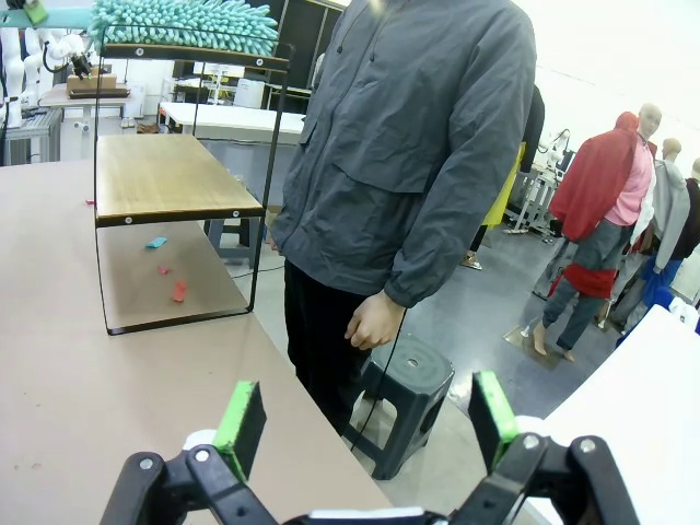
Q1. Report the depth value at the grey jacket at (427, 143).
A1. 57.5 cm.

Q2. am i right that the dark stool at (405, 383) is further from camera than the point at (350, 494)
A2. Yes.

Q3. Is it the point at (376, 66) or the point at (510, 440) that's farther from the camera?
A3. The point at (376, 66).

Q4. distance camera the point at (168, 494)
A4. 8.5 cm.

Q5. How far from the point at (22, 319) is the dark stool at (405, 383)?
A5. 102.3 cm.

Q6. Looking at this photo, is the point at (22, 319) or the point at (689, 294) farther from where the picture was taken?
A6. The point at (689, 294).

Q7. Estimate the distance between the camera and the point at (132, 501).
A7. 7.2 cm.

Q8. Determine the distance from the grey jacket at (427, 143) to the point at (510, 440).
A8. 54.2 cm.

